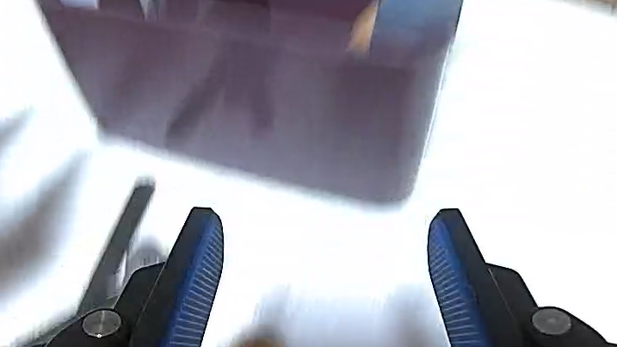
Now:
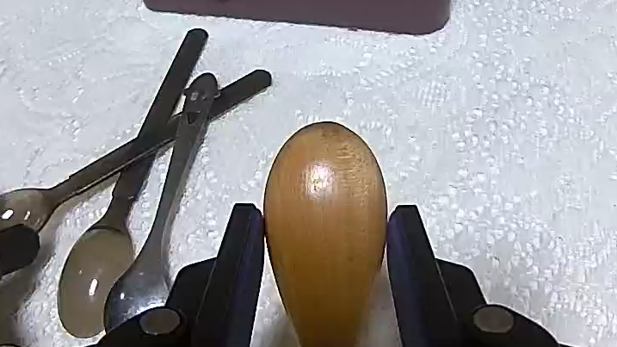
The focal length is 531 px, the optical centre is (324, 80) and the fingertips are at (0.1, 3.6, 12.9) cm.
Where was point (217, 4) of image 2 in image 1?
[172, 139]
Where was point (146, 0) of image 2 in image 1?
[97, 120]
